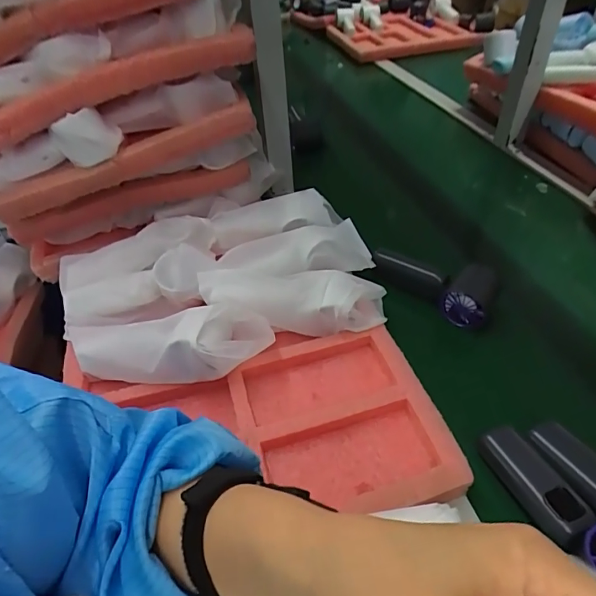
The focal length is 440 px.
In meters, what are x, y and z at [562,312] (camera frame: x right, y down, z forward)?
(0.345, 0.019, 0.568)

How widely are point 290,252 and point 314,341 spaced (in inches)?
4.53

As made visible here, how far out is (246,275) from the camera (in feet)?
1.557

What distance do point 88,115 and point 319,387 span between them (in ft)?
1.232

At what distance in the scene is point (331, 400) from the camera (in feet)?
1.399

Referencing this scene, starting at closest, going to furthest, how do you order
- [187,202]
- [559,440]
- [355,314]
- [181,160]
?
1. [559,440]
2. [355,314]
3. [181,160]
4. [187,202]

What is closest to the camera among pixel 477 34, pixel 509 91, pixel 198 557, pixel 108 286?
pixel 198 557

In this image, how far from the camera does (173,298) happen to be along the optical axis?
1.613 ft

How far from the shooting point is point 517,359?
605 millimetres

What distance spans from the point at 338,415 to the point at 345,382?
5.0cm

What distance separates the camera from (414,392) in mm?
406

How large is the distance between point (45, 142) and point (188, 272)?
0.213 m

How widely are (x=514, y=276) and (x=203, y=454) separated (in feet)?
1.475

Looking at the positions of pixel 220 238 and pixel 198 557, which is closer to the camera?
pixel 198 557

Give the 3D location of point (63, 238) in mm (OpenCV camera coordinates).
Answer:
(-332, -85, 619)

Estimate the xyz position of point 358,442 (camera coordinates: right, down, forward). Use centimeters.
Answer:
(5.5, 13.1, 39.4)

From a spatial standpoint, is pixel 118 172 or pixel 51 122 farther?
pixel 118 172

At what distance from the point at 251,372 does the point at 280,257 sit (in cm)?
14.1

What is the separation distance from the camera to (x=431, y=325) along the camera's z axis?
574 millimetres

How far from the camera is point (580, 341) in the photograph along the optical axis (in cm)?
58.1

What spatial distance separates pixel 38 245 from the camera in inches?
23.61

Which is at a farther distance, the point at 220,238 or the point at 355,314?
the point at 220,238

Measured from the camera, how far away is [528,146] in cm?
81.5
